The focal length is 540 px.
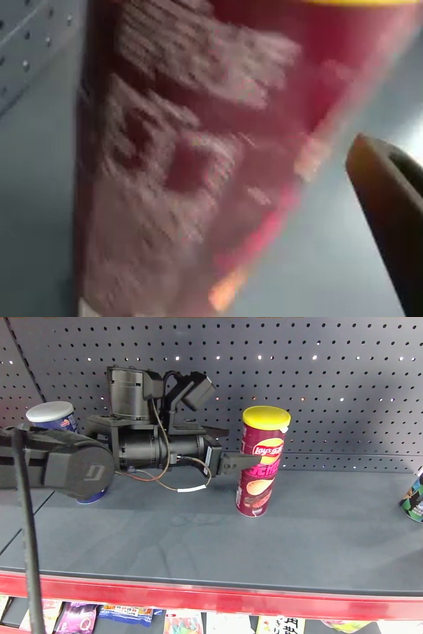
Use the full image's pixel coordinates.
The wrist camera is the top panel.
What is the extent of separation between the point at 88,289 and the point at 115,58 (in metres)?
0.100

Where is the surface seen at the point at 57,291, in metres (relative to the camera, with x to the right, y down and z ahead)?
(-0.072, 0.063, 0.245)

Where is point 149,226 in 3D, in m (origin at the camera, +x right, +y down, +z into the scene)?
(-0.016, 0.018, 0.137)

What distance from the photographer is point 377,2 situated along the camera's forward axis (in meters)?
0.088

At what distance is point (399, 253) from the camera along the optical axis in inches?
4.51

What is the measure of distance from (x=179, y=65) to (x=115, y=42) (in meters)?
0.014

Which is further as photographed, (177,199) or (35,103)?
(35,103)

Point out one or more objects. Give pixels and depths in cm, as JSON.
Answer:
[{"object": "can", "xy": [236, 151], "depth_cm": 11.3}]

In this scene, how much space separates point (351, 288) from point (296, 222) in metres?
0.042

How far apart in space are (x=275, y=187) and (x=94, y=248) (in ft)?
0.194

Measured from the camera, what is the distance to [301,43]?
93 millimetres

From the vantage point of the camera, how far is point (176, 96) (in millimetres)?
104

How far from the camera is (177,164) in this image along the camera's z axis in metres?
0.117

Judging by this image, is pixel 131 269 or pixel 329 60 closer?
pixel 329 60

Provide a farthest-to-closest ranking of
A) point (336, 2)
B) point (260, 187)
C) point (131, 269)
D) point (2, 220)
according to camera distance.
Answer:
point (2, 220) → point (131, 269) → point (260, 187) → point (336, 2)

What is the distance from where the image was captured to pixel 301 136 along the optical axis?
0.114 meters

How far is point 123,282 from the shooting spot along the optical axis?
0.527 feet

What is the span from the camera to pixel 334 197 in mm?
315
